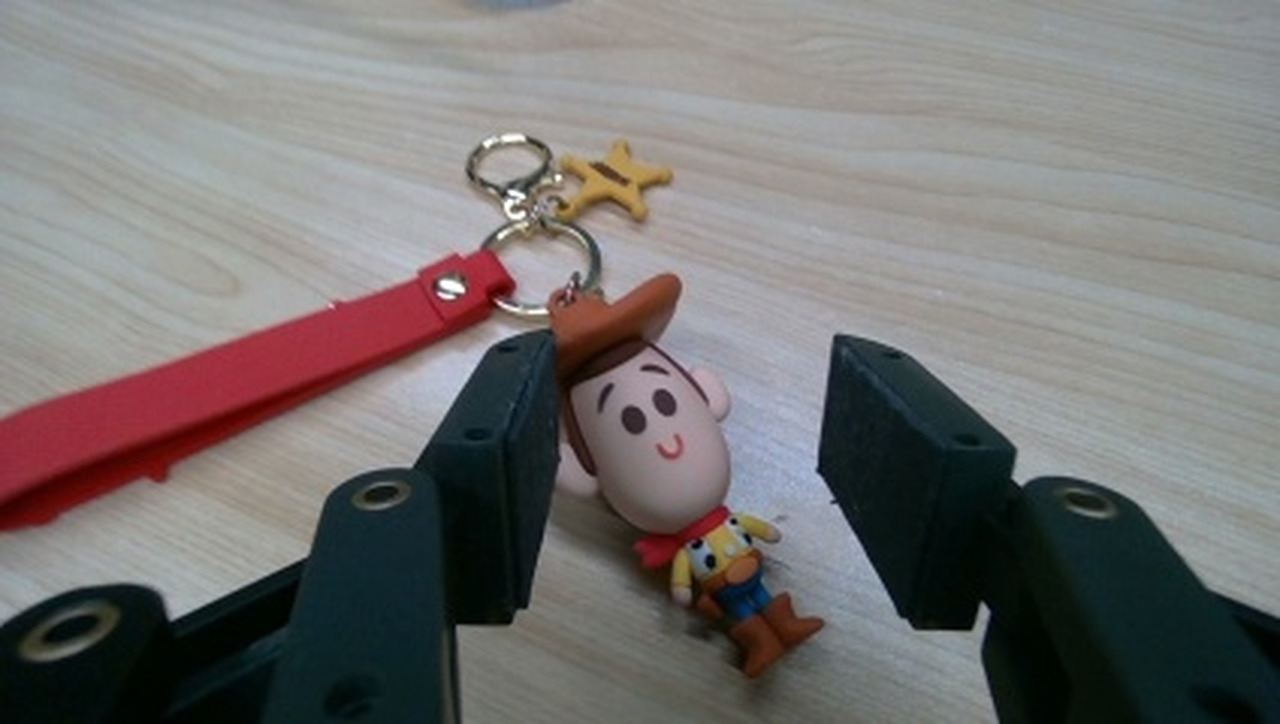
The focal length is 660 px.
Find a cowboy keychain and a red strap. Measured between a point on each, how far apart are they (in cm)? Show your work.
Cowboy keychain: pixel (641, 405), depth: about 11.3 cm
Red strap: pixel (110, 432), depth: about 12.2 cm
Offset in the image plane: about 9.9 cm
Depth offset = 12.2 - 11.3 = 0.9 cm
Distance = sqrt(offset in the image plane^2 + depth offset^2) = sqrt(9.9^2 + 0.9^2) = 9.9 cm
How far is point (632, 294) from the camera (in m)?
0.117
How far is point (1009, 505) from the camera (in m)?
0.070
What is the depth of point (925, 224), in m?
0.170
